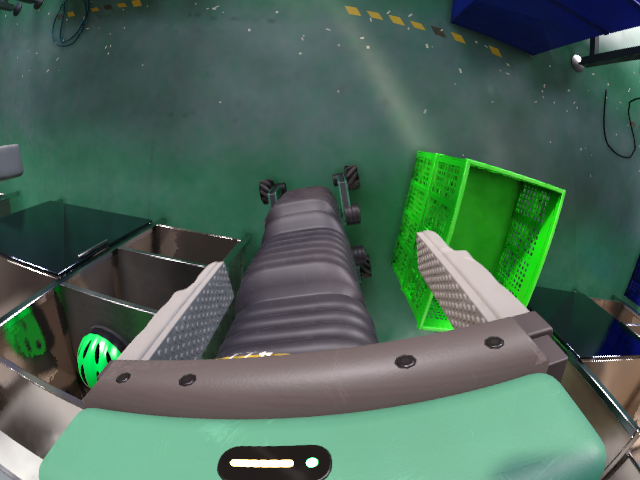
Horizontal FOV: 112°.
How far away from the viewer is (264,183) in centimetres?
151.4

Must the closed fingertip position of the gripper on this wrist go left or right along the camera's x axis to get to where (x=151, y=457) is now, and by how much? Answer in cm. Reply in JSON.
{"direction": "left", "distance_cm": 3.2}

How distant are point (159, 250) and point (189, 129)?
2.152 feet

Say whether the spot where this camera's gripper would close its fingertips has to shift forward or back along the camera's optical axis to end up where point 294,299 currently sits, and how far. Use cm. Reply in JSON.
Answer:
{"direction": "forward", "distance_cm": 50.5}

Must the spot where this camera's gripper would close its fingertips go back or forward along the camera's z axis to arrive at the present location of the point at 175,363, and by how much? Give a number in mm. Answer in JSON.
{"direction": "back", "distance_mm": 110}

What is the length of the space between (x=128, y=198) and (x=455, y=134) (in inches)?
71.42

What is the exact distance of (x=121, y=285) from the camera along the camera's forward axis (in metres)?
1.264

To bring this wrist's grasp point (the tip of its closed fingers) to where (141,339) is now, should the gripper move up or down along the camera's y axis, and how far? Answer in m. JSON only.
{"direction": "down", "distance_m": 0.023}

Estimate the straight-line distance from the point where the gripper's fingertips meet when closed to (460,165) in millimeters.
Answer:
958

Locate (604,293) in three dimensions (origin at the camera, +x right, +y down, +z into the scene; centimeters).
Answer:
(211.0, 39.7, 175.0)

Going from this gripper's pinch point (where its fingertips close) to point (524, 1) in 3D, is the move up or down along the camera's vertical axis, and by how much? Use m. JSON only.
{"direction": "up", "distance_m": 0.941}

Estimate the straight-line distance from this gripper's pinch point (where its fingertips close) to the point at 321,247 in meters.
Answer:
0.597

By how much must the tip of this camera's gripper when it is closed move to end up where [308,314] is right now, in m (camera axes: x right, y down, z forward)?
(-0.023, 0.130, 0.440)

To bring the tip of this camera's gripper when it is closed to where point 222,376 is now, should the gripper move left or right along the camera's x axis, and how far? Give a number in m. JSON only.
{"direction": "left", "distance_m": 0.023}

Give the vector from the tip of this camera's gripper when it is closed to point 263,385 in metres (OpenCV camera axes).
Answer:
(-0.013, 0.016, -0.121)

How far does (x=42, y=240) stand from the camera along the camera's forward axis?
105.3cm

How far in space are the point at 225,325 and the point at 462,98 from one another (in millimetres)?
1587

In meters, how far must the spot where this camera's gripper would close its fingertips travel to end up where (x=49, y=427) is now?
0.892

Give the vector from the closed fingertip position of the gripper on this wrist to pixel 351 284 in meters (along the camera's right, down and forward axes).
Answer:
(0.068, 0.081, 0.518)

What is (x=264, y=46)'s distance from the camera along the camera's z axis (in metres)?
1.390
